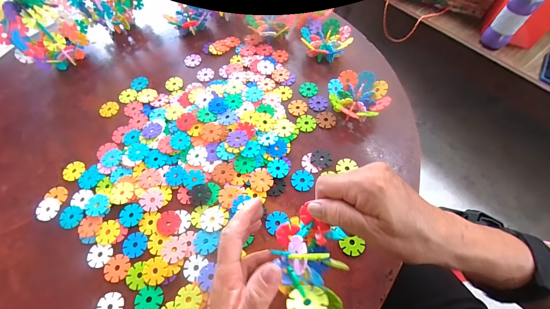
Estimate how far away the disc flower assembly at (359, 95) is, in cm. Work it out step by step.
Edge pixels: (328, 98), (391, 98)
Actual size ≈ 10.0 cm
Apparent size = 391 − 328 = 63 px
Focal length ≈ 260 px
Distance from the camera = focal length × actual size ÷ apparent size = 260 × 10.0 ÷ 63 = 41.3 cm
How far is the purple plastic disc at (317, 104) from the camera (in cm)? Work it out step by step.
Edge pixels: (308, 103), (328, 103)
Actual size ≈ 3.5 cm
Apparent size = 328 − 308 = 20 px
Distance from the camera = focal length × actual size ÷ apparent size = 260 × 3.5 ÷ 20 = 45.5 cm
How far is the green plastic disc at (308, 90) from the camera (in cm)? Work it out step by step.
Edge pixels: (298, 89), (318, 89)
Actual size ≈ 3.4 cm
Apparent size = 318 − 298 = 20 px
Distance from the camera = focal length × actual size ÷ apparent size = 260 × 3.4 ÷ 20 = 44.2 cm
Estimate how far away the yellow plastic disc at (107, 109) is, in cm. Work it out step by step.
Edge pixels: (99, 109), (119, 109)
Actual size ≈ 3.5 cm
Apparent size = 119 − 99 = 20 px
Distance from the camera = focal length × actual size ÷ apparent size = 260 × 3.5 ÷ 20 = 45.5 cm
